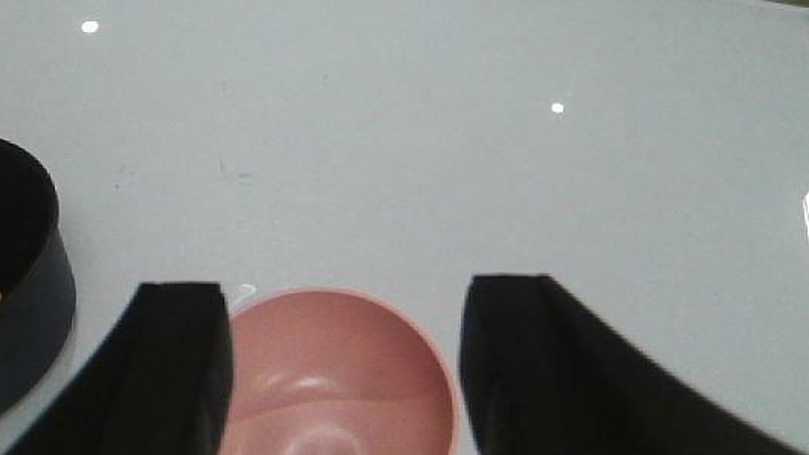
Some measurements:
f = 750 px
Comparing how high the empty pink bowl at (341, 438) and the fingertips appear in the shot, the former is lower.
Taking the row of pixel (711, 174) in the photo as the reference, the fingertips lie below it.
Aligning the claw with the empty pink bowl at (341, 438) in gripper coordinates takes 0.2 cm to the right and 21.9 cm down.
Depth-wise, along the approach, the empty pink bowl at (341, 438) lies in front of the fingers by 21.4 cm.
